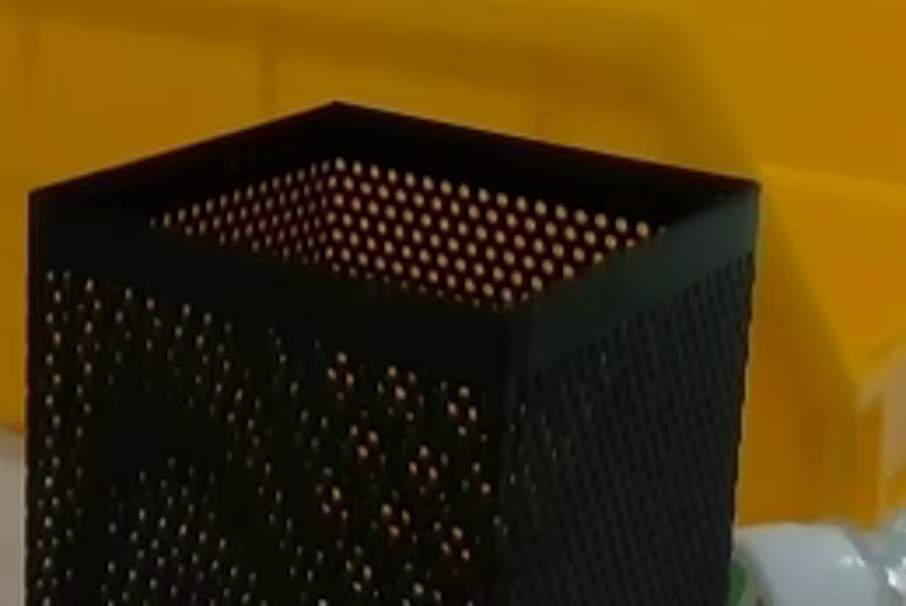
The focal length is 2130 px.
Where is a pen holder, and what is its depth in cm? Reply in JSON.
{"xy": [386, 548], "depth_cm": 24.4}
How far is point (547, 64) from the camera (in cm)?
36.4
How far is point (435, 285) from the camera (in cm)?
31.3
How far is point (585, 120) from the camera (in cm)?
36.4
